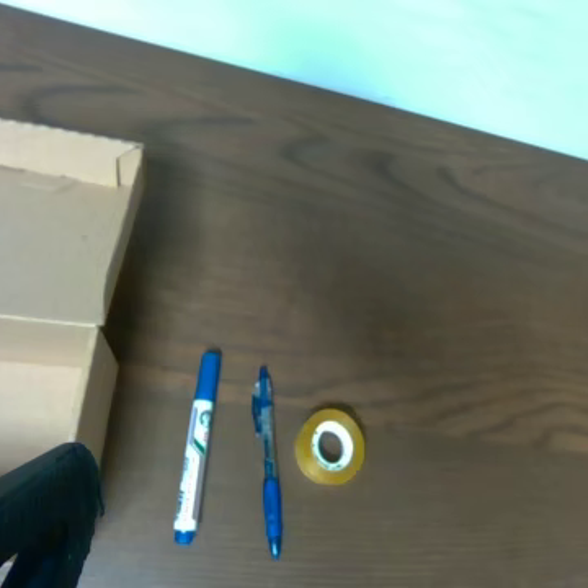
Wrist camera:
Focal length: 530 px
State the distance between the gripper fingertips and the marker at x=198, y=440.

13.2 inches

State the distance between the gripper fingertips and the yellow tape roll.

13.2 inches

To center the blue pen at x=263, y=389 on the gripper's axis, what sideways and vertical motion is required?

left by 2.9 inches / down by 7.2 inches

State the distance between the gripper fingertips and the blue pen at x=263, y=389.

13.9 inches

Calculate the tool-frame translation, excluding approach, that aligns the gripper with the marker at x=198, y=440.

left by 4.6 inches / down by 7.7 inches

